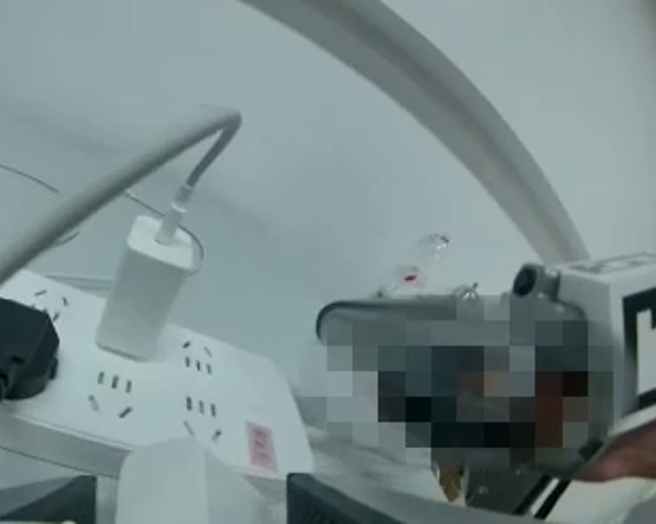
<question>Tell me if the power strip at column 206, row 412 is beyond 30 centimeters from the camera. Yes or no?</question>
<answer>no</answer>
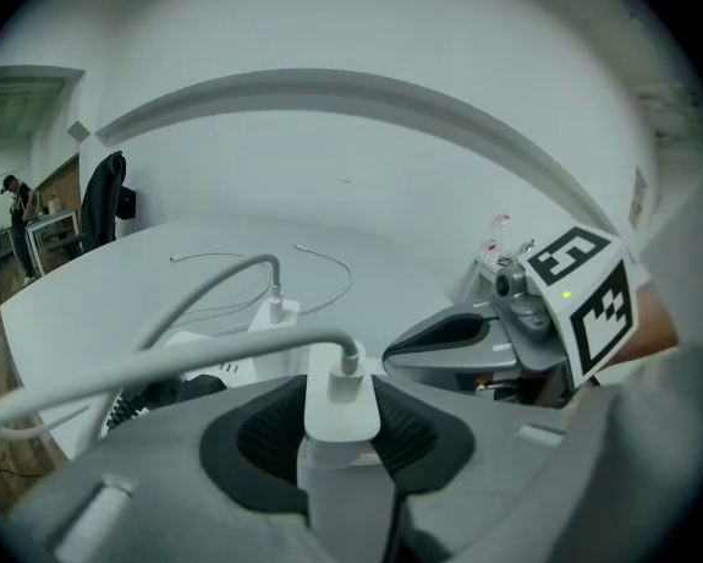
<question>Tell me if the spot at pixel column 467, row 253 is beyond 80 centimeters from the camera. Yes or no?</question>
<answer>yes</answer>
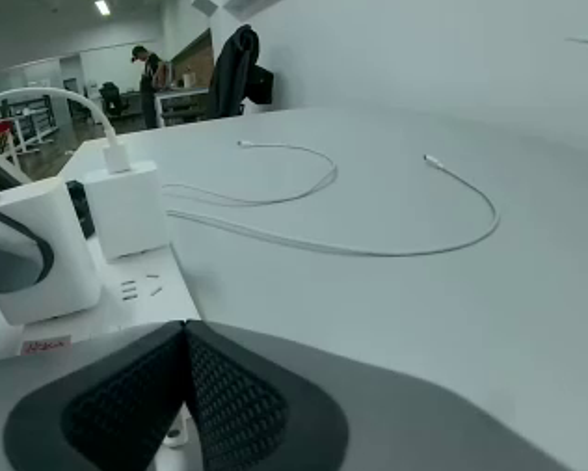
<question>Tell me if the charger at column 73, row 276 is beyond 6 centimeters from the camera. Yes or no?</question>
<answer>yes</answer>
